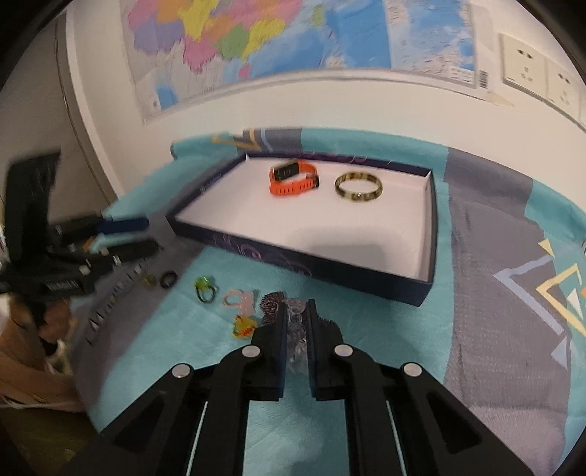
### Of the two, the point at (248, 251) and the point at (332, 67), which one is farther back?
1: the point at (248, 251)
2: the point at (332, 67)
2: the point at (332, 67)

### how far apart the point at (469, 194) and the point at (431, 327)
1: 10.7 cm
2: 22.0 cm
2: 22.0 cm

### So how far away from us is the point at (283, 350) in this picture?
1: 2.4 cm
2: 15.0 cm
3: 4.5 cm
4: 8.2 cm
4: 8.2 cm

### i need the depth for the point at (431, 327)
1: 66.4 cm
2: 30.5 cm
3: 14.0 cm
3: 14.0 cm

### the depth at the point at (469, 194)?
1: 2.4 cm
2: 11.1 cm
3: 23.6 cm
4: 5.2 cm
3: 23.6 cm

### What's the z-distance of the point at (143, 205) from the camera?
1: 50.6 cm
2: 36.1 cm
3: 25.8 cm
4: 70.9 cm
2: 36.1 cm

### how about the point at (239, 191), is it farther than 70 cm from the camera
1: No
2: Yes
1: No

### How far is the point at (239, 191) from the point at (283, 350)?
1: 7.4 cm
2: 53.9 cm
3: 14.4 cm
4: 27.8 cm
4: 27.8 cm

